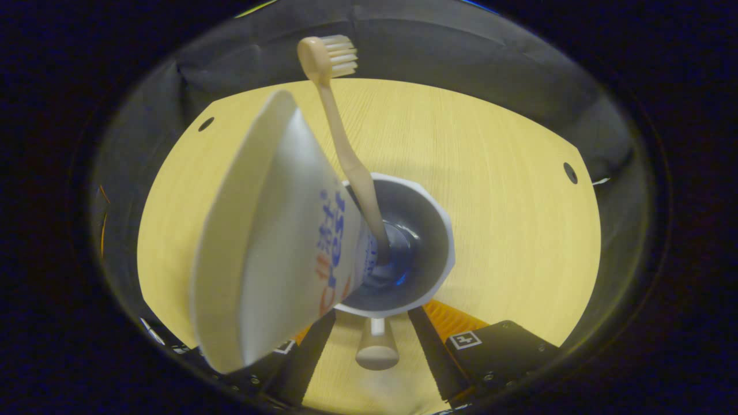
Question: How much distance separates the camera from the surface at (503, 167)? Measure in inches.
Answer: 8.8 in

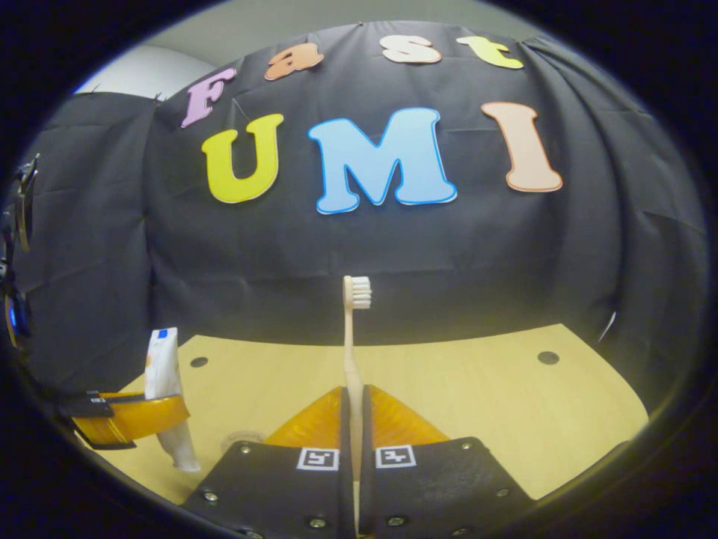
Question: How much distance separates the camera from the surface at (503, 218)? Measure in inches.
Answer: 20.7 in

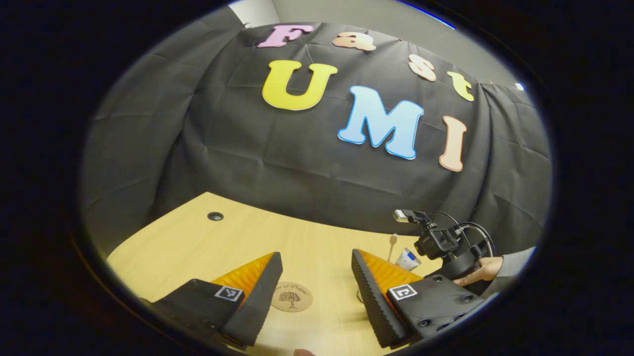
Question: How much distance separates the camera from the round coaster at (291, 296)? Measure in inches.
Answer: 9.5 in

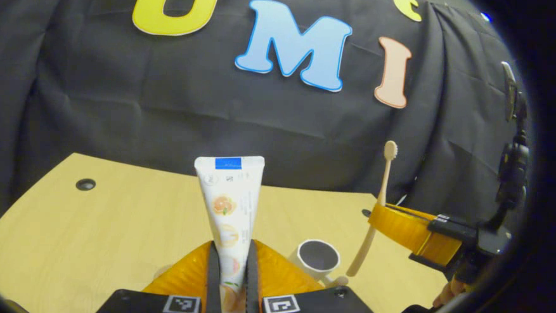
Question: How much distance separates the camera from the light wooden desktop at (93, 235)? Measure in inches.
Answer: 9.5 in

